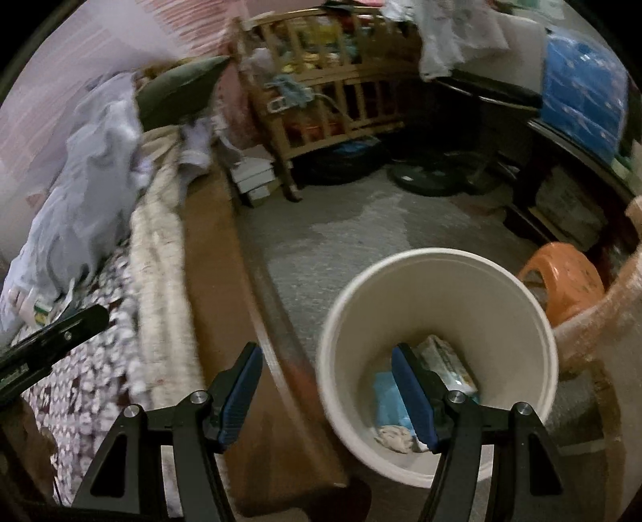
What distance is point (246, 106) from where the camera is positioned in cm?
105.3

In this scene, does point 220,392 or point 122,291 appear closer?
point 220,392

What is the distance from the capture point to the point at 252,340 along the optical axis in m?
0.169

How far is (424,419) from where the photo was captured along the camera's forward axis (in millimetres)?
71

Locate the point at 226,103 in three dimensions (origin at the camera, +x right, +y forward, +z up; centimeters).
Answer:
(-53.9, 103.6, 101.6)

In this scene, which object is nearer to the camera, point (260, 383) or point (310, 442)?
point (310, 442)

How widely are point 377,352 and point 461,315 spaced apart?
5.64 inches

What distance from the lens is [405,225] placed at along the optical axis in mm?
836

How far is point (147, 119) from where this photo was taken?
0.875ft

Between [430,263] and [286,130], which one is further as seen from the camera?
[286,130]

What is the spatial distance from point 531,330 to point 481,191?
36.73 inches

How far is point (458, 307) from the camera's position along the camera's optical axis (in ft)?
1.068

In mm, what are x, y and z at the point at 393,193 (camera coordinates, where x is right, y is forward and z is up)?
(293, 959, 382)

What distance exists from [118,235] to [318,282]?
1.870 feet

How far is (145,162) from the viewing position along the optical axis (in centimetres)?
27.2

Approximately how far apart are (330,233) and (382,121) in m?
0.591

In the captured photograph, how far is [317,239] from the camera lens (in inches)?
34.28
